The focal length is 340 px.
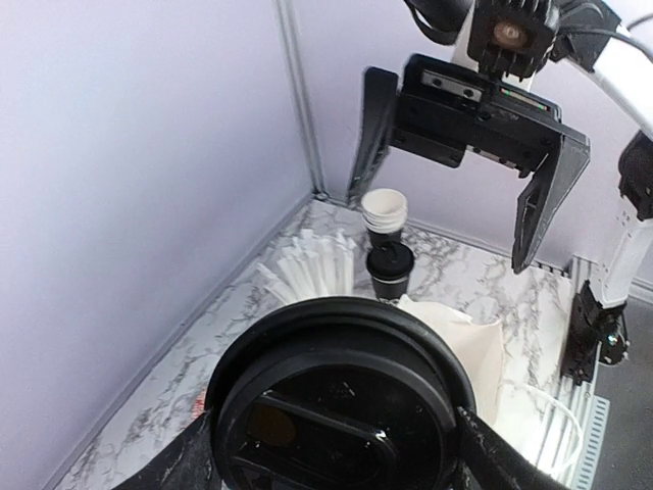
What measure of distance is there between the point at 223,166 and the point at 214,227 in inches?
5.32

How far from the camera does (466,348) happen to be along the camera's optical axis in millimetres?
318

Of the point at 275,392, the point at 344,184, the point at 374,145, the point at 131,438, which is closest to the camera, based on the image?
the point at 275,392

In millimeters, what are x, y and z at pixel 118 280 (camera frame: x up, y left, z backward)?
(-53, 402, -561)

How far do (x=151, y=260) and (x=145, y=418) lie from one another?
315 millimetres

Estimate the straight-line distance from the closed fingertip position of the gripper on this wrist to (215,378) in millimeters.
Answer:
40

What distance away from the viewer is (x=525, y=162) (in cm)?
19.4

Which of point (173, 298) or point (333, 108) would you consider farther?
point (333, 108)

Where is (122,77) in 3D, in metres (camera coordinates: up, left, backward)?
(0.289, 0.348, -0.448)

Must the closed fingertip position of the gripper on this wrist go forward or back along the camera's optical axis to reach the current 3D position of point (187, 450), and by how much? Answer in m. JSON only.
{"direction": "back", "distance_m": 0.024}

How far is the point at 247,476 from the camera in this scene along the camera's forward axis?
0.09 m

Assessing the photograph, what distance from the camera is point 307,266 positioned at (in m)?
0.52

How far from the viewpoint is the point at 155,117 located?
53.0 centimetres

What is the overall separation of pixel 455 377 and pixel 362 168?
0.12 m

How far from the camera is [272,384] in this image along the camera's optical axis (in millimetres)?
84

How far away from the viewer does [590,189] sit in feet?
1.85

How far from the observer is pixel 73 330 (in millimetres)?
495

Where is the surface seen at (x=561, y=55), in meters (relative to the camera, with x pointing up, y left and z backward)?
(0.144, -0.168, -0.186)

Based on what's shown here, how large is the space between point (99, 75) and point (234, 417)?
577 mm

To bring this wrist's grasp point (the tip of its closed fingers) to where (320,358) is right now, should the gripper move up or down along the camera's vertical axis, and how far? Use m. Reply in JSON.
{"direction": "up", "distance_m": 0.026}

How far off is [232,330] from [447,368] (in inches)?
25.66

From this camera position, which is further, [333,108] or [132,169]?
[333,108]

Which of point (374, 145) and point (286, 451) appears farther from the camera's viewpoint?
point (374, 145)

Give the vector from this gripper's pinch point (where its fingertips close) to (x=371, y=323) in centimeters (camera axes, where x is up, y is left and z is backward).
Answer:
(3.3, -1.0, -0.1)

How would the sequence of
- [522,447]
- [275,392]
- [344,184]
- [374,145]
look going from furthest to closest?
[344,184] > [522,447] > [374,145] > [275,392]

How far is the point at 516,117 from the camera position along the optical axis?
0.530 ft

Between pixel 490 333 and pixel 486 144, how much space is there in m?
0.20
